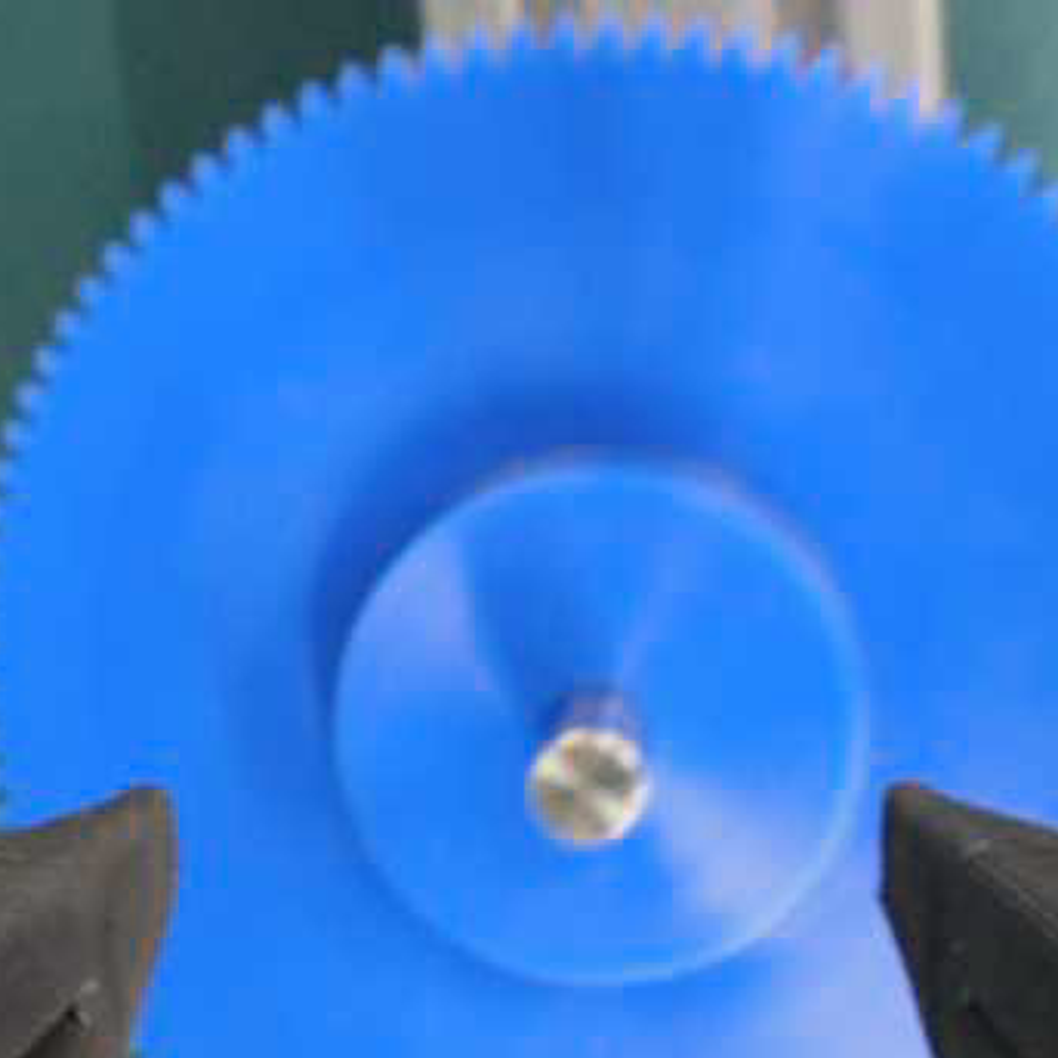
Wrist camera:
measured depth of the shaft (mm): 199
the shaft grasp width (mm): 12
